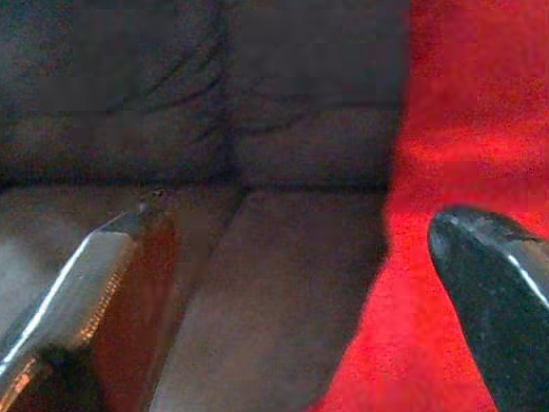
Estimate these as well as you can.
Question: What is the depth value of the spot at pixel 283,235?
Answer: About 56.6 centimetres.

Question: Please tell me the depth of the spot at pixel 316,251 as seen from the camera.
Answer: It's 53.2 centimetres away.

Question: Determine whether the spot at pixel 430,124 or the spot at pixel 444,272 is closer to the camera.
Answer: Closer: the spot at pixel 444,272

